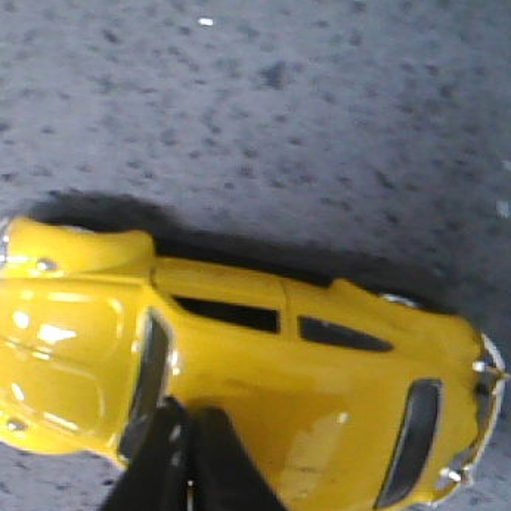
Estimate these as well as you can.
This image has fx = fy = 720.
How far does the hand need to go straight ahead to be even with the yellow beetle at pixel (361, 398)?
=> About 1.2 cm along the axis.
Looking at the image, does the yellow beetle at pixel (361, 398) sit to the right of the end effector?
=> Yes
